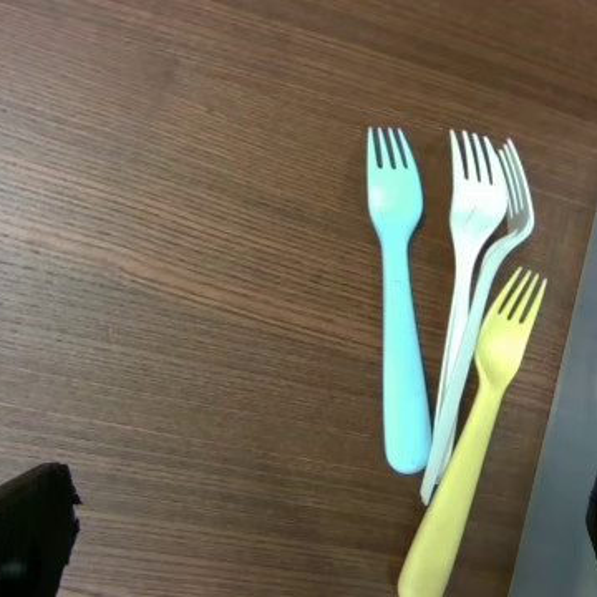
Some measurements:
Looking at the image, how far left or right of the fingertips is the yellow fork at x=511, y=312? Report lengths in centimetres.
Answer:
Right: 8.5 cm.
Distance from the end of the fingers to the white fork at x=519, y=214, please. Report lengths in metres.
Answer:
About 0.192 m.
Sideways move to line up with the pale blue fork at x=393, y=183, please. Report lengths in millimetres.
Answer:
Right: 27 mm.
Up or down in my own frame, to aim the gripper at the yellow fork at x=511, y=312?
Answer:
Down.
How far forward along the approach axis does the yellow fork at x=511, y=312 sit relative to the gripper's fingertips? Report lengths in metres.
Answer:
About 0.159 m.
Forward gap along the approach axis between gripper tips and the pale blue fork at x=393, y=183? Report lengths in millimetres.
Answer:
About 170 mm.
